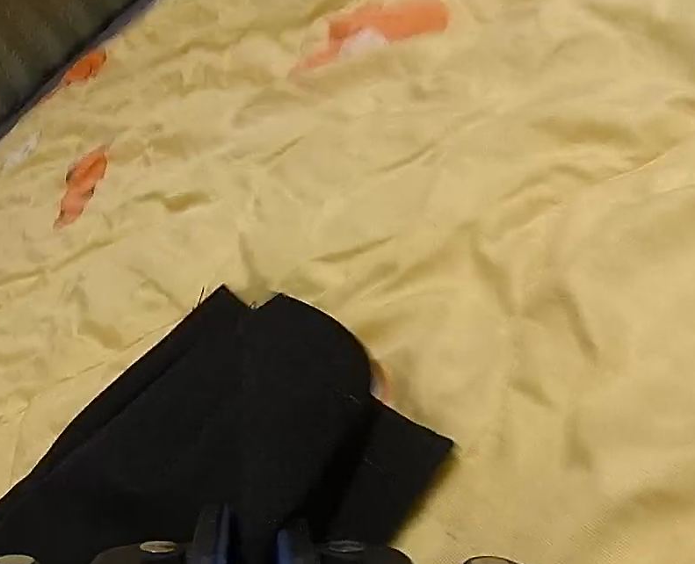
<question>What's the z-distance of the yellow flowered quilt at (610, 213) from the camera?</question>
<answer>Relative to the camera, the yellow flowered quilt at (610, 213) sits at a depth of 17.7 cm.</answer>
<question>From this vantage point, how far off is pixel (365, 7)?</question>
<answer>The camera is separated from pixel (365, 7) by 38.3 cm.</answer>
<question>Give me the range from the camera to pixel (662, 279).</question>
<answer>The camera sees pixel (662, 279) at a depth of 15.4 cm.</answer>
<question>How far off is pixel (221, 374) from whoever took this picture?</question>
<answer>From the viewpoint of this photo, pixel (221, 374) is 20.8 cm away.</answer>
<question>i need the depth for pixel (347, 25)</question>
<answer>Pixel (347, 25) sits 37.1 cm from the camera.</answer>
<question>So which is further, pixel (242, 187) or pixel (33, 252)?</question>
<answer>As for pixel (242, 187) and pixel (33, 252), the farther away is pixel (33, 252).</answer>
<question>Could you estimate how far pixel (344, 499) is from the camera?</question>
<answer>Measured from the camera, pixel (344, 499) is 13.8 cm away.</answer>
